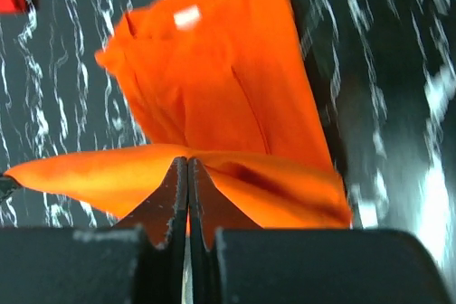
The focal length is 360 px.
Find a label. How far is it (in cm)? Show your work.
Location: (186, 16)
Endpoints: (174, 24), (200, 12)
Size in the image = √((200 - 174)² + (24 - 12)²) = 29 px
Real size ≈ 2.9 cm
Distance = focal length · real size / size in the image = 360 · 2.9 / 29 = 36.0 cm
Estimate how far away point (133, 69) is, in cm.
38.6
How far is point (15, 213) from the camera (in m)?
0.629
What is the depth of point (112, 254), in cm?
3.3
